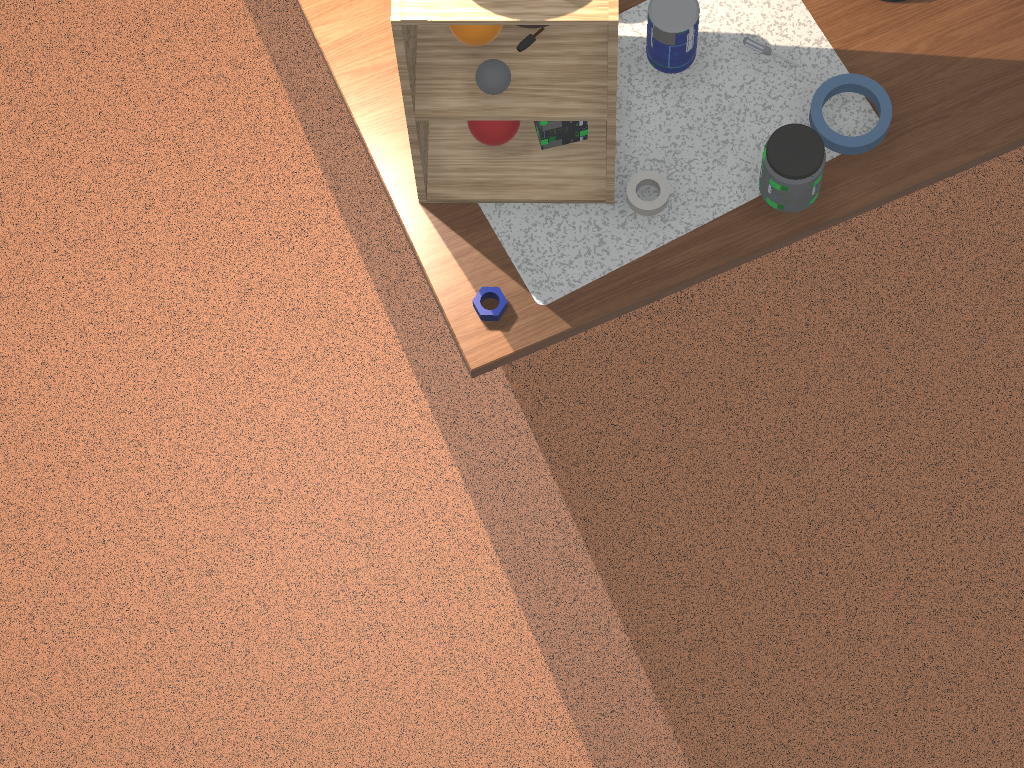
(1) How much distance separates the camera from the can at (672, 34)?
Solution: 322 centimeters or so.
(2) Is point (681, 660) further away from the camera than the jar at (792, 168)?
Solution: yes
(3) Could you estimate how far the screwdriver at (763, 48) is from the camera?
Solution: The camera is 332 centimeters from the screwdriver at (763, 48).
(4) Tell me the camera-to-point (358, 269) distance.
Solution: Maybe 422 centimeters.
